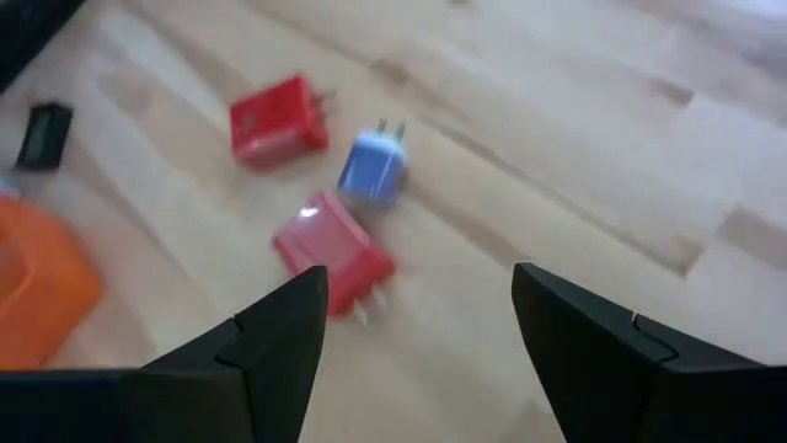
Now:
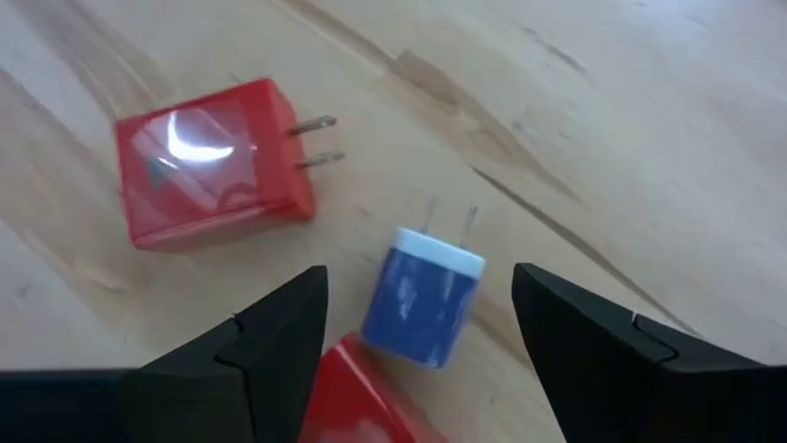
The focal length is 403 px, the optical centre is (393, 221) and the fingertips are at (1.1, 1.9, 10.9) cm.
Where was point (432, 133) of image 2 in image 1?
[390, 97]
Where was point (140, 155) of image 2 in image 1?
[240, 117]
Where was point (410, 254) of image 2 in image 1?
[366, 146]
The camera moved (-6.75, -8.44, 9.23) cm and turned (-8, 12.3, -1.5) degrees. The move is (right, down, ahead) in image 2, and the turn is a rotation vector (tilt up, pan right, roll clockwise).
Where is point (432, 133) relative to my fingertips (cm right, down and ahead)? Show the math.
Match in image 1: (390, 97)
Lens distortion: small
With the camera's turn undone = (390, 97) rotated by (8, -12.3, 1.5) degrees = (304, 27)
Parallax in x = 304 - 432 = -128 px
Pixels from centre = 304 - 393 = -89 px
Depth = (focal length · move right - pixels from centre · move ahead) / parallax = (403 · (-6.75) - (-89) · 9.23) / (-128) = (-2720.25 - (-821.47)) / (-128) = -1898.78 / (-128) = 14.8 cm
Right of the camera = (x - centre x) · depth / focal length = (432 - 393) · 14.8 / 403 = 1.4 cm
Down from the camera = (y - centre y) · depth / focal length = (133 - 221) · 14.8 / 403 = -3.2 cm
From the fingertips = (right, down, depth) - fingertips = (1.4, -3.2, 14.8) - (1.1, 1.9, 10.9) = (0.3, -5.1, 3.9) cm
Between the fingers? no
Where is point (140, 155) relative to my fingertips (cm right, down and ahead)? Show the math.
Match in image 1: (240, 117)
Lens distortion: small
With the camera's turn undone = (240, 117) rotated by (8, -12.3, 1.5) degrees = (123, 31)
Parallax in y = 31 - 155 = -124 px
Pixels from centre = 31 - 221 = -190 px
Depth = (focal length · move down - pixels from centre · move ahead) / parallax = (403 · (-8.44) - (-190) · 9.23) / (-124) = (-3401.32 - (-1753.7)) / (-124) = -1647.62 / (-124) = 13.3 cm
Right of the camera ≈ -8.5 cm
Down from the camera ≈ -2.2 cm
From the fingertips = (right, down, depth) - fingertips = (-8.5, -2.2, 13.3) - (1.1, 1.9, 10.9) = (-9.6, -4.1, 2.4) cm
Between the fingers? no
